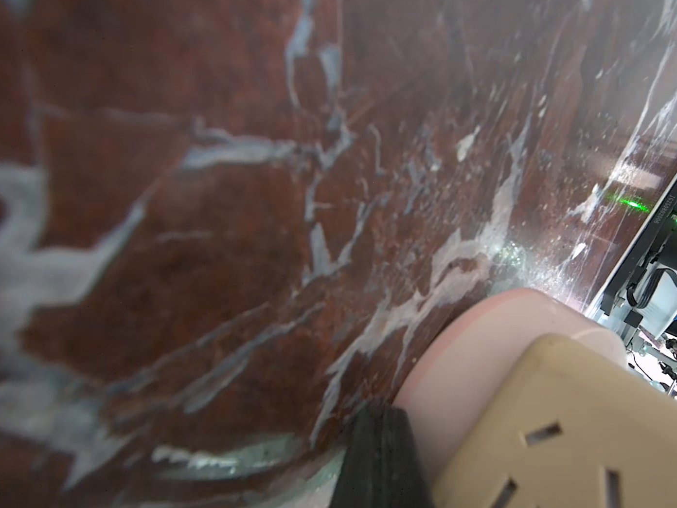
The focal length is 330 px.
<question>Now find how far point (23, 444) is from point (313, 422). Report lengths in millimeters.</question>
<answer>52</answer>
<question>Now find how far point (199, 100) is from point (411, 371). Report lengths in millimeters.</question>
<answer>90</answer>
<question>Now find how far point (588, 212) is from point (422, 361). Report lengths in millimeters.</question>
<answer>125</answer>
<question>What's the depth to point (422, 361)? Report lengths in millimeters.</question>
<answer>99</answer>
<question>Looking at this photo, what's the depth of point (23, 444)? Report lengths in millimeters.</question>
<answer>46</answer>
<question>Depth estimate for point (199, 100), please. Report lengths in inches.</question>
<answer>1.5</answer>
